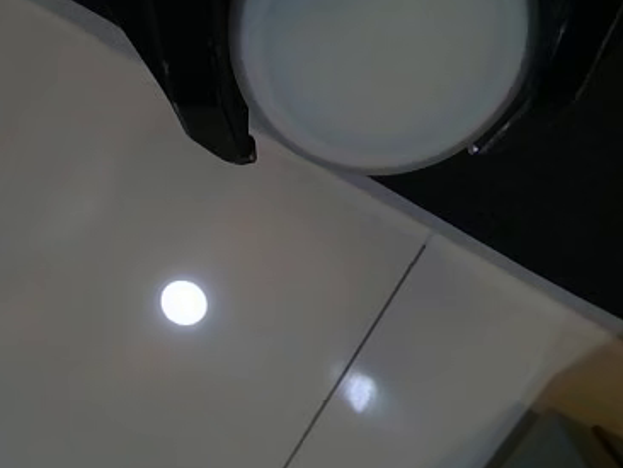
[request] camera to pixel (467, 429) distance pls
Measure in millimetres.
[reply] roughly 813 millimetres
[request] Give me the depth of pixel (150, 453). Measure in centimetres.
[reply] roughly 83.7 centimetres
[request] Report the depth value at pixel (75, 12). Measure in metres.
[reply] roughly 0.700 metres
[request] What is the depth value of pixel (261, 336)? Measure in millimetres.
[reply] roughly 793 millimetres
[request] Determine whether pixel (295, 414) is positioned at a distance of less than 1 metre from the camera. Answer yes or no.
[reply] yes
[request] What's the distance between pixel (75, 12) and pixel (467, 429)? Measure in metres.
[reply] roughly 0.646 metres
